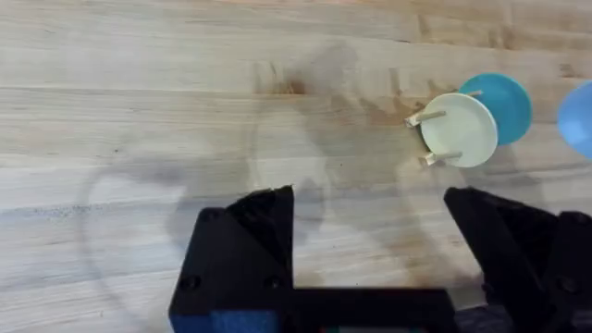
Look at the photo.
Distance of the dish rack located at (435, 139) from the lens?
It's roughly 52.7 centimetres from the lens.
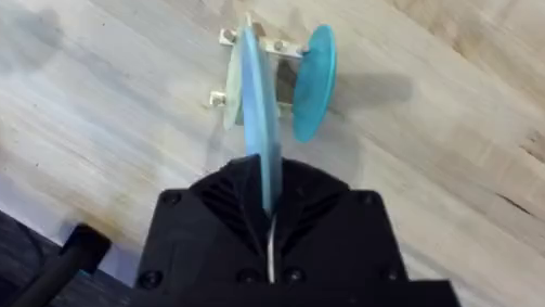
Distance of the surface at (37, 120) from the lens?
It's roughly 45.1 centimetres from the lens.
